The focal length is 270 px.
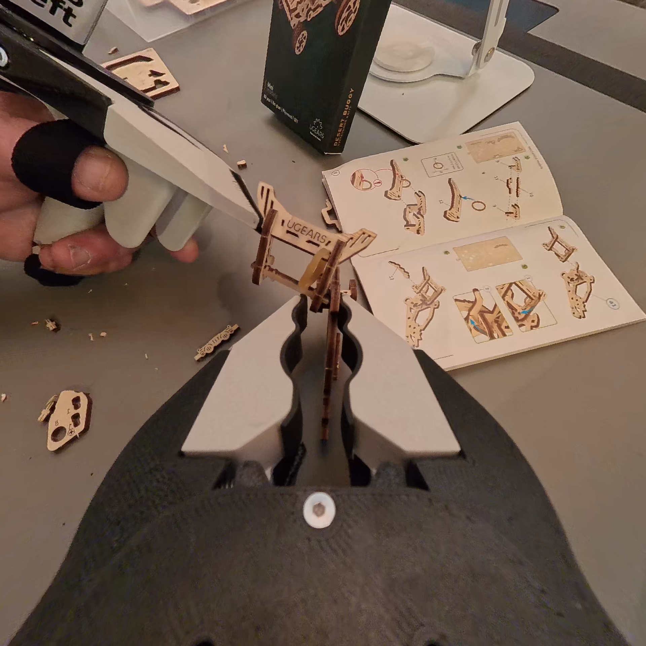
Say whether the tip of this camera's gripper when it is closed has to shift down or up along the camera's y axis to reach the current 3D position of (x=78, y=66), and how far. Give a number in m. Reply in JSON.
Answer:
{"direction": "up", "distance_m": 0.102}

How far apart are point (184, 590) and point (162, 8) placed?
1.693 ft

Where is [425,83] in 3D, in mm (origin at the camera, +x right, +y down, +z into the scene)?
(101, -236, 268)

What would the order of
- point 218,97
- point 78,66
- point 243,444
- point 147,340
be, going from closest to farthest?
point 243,444
point 78,66
point 147,340
point 218,97

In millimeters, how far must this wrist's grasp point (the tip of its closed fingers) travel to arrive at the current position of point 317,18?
196

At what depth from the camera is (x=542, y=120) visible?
24.6 centimetres

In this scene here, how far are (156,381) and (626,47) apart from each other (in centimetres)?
54.8

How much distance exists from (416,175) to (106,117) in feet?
0.622

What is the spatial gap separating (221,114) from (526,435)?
35.8 centimetres

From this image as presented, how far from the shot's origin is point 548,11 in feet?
1.050

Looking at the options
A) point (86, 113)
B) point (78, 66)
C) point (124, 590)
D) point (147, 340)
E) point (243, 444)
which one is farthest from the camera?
point (147, 340)

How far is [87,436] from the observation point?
154 millimetres

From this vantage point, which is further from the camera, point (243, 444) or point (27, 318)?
point (27, 318)

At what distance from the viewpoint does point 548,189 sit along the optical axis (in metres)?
0.203

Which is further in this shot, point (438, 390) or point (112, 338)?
point (112, 338)

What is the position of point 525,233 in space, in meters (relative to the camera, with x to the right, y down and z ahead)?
(0.145, -0.064, 0.194)

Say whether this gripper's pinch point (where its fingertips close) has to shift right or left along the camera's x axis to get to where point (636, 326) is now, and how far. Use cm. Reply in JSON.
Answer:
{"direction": "right", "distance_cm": 19.4}

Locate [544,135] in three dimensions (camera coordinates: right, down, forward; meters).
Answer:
(0.195, -0.165, 0.238)

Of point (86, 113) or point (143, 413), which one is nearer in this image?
point (86, 113)

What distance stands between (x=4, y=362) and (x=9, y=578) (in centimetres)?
11.9

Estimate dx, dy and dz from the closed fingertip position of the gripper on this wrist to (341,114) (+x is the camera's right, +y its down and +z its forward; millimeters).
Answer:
(13, -144, 54)

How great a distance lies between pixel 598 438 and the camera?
5.72 inches

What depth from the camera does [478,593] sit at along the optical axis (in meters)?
0.040

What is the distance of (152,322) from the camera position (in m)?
0.181

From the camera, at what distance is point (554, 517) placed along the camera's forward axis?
5.2 centimetres

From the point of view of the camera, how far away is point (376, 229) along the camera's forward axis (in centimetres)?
19.6

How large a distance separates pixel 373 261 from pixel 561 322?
4.78 inches
